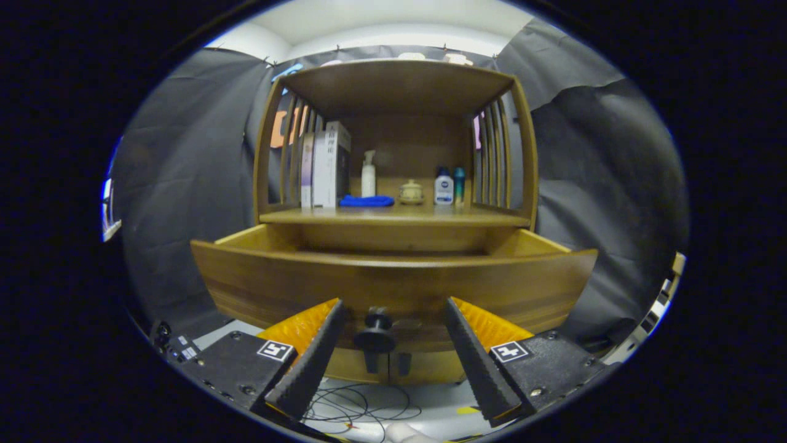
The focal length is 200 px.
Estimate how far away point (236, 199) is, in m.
0.794
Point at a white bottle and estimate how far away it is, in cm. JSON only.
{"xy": [367, 173], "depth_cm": 61.6}
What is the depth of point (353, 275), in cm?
14.1
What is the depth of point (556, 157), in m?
0.660
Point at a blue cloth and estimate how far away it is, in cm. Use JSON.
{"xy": [378, 200], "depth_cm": 52.9}
